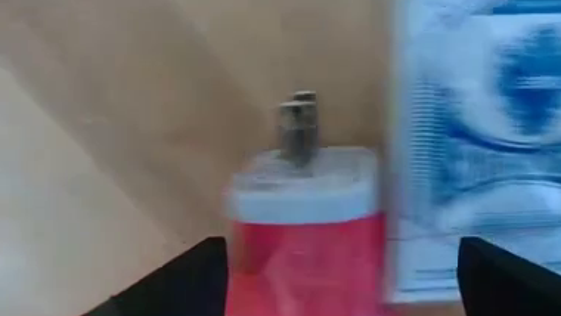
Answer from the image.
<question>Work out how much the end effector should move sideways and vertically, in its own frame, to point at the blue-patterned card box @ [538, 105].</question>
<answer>1.8 in right and 1.3 in up</answer>
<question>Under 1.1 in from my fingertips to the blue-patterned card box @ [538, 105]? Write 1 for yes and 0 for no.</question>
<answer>0</answer>
